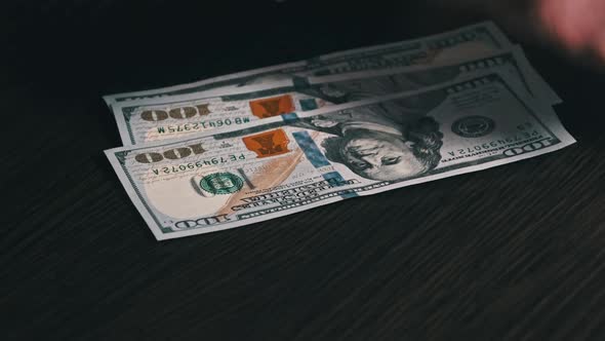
Q1. Please estimate the real-world length of the banknote at [331, 155], taking its longest visible dimension.
A1. 15.2 cm.

Q2. What's the range from the camera to the banknote at [331, 155]?
A2. 49.1 cm.

